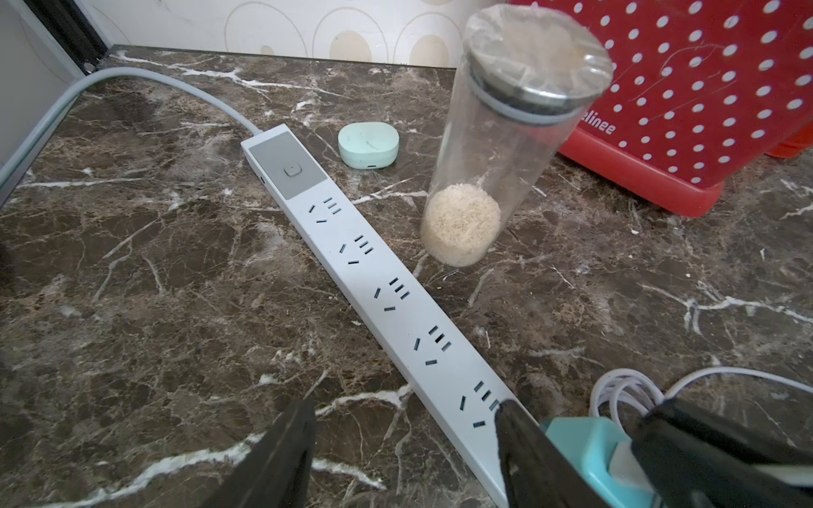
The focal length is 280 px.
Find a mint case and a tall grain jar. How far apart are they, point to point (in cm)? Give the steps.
Mint case: at (369, 145), depth ≈ 27.0 cm
Tall grain jar: at (485, 175), depth ≈ 15.8 cm
Difference across the image ≈ 9.6 cm
Depth difference = 27.0 − 15.8 = 11.2 cm
Distance = √(difference across the image² + depth difference²) = √(9.6² + 11.2²) = 14.8 cm
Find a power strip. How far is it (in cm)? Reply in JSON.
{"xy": [379, 281], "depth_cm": 20.2}
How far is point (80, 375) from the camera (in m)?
0.186
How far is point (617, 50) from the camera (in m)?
0.235
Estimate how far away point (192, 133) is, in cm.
28.8
